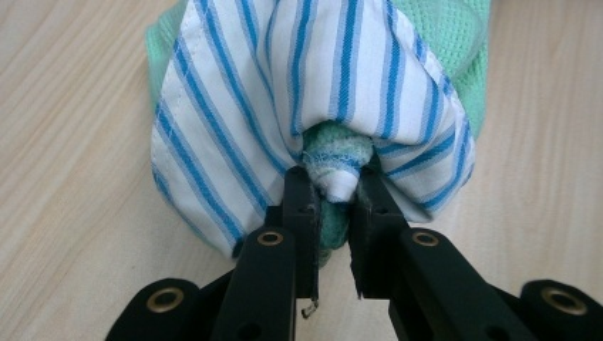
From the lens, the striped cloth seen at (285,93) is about 8.8 centimeters away.
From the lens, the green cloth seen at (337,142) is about 8.9 centimeters away.
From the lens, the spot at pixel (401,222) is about 7.7 centimeters away.
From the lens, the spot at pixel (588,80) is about 18.8 centimeters away.
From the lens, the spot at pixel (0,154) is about 14.7 centimeters away.
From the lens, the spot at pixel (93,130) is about 15.4 centimeters away.
